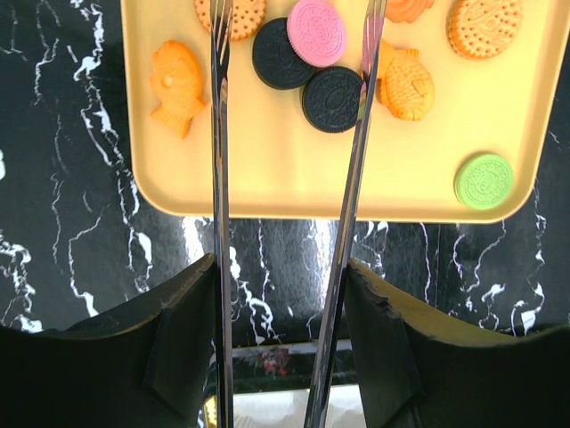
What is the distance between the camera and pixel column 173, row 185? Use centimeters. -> approximately 26.7 cm
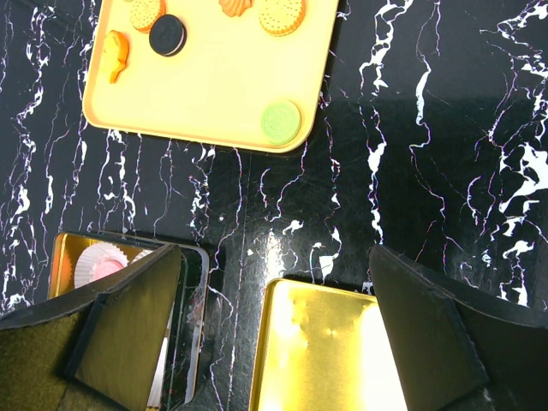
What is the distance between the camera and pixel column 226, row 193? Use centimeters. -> approximately 36.2 cm
